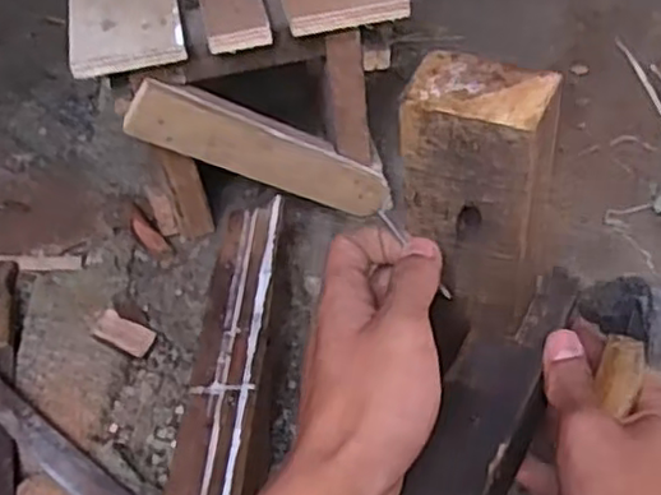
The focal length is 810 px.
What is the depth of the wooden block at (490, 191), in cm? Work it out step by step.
Edges: (498, 60), (475, 333)
True size: about 12.4 cm
Apparent size = sqrt((498 - 475)^2 + (333 - 60)^2) = 274 px
Depth = focal length * true size / apparent size = 810 * 12.4 / 274 = 36.7 cm
